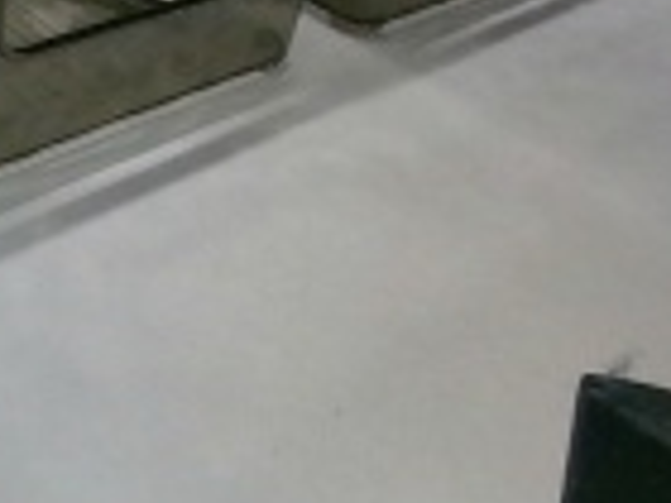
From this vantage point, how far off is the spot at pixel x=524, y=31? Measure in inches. 15.1
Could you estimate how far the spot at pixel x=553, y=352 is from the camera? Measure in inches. 9.8
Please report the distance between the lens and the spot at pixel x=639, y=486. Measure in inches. 3.6
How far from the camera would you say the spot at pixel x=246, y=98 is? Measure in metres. 0.300
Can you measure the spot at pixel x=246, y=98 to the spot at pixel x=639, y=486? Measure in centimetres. 22.4
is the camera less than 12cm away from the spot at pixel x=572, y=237 no
